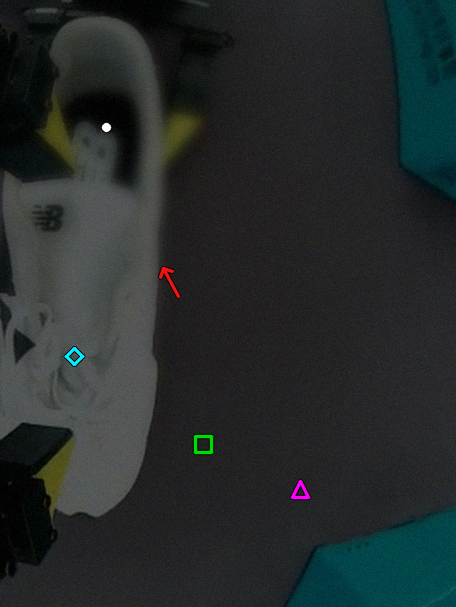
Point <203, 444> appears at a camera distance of 25.7 centimetres.
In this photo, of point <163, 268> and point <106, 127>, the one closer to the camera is point <106, 127>.
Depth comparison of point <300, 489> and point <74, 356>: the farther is point <300, 489>.
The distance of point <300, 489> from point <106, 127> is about 33.3 centimetres.
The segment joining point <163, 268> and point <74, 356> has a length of 10.7 centimetres.
